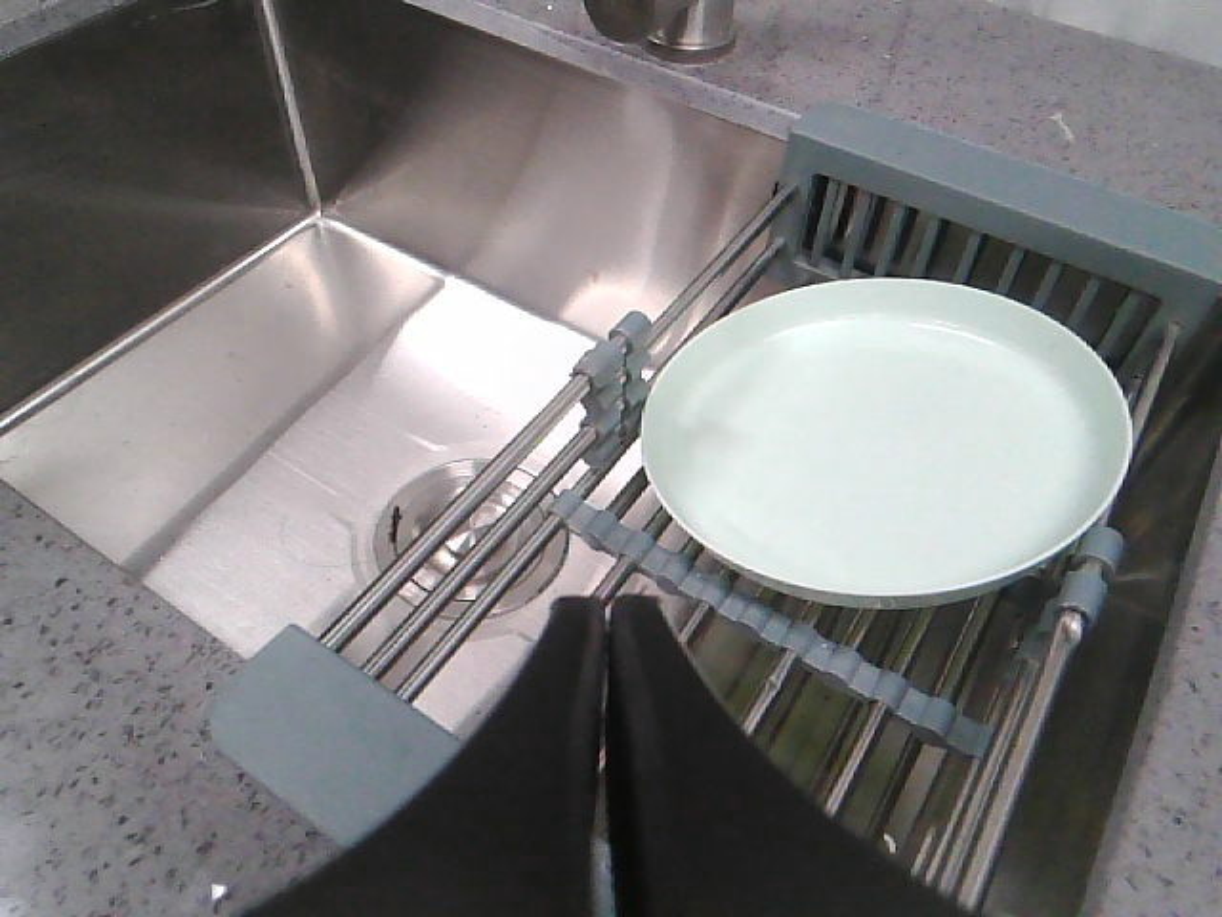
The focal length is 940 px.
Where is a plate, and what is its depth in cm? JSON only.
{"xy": [883, 426], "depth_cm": 40.0}
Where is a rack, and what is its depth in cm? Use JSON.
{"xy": [764, 612], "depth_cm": 36.3}
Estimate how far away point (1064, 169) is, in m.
0.44
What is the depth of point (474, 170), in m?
0.62
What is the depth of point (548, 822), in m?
0.07
